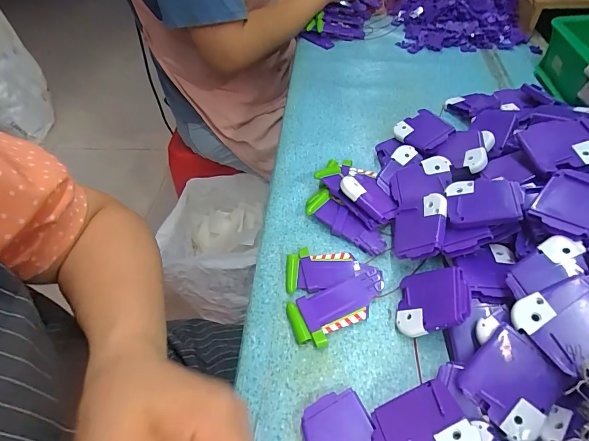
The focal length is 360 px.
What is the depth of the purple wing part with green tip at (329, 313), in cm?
31.5
